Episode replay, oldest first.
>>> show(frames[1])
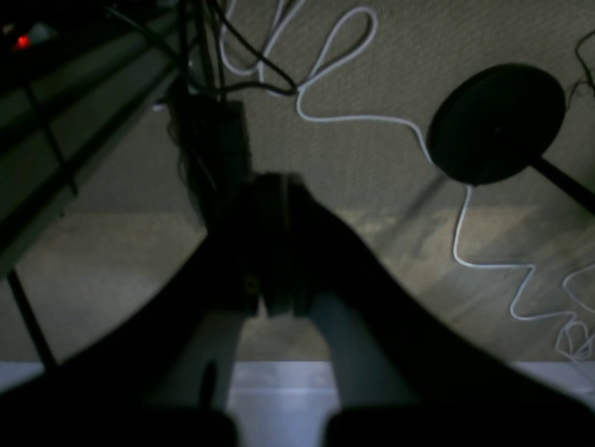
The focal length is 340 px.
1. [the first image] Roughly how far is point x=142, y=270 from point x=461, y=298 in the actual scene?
About 863 mm
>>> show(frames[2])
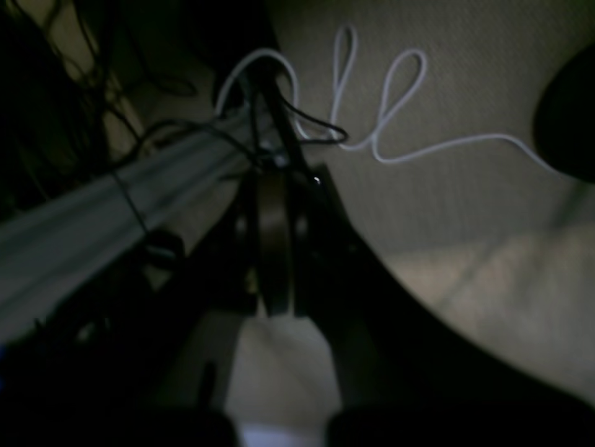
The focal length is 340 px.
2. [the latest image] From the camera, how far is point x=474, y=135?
About 526 mm
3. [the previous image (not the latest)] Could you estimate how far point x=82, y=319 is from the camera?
About 944 mm
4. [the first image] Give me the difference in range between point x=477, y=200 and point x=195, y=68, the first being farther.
About 239 mm
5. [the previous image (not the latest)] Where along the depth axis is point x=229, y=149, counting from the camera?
About 604 mm
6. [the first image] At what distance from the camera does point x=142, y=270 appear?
About 841 mm
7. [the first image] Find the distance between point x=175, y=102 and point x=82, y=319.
About 738 mm
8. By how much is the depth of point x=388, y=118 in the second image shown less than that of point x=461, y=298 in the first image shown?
438 mm
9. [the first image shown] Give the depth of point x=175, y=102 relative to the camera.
About 559 mm
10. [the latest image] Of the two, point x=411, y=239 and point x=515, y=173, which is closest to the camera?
Point x=515, y=173
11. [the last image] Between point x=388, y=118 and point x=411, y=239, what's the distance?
About 228 mm
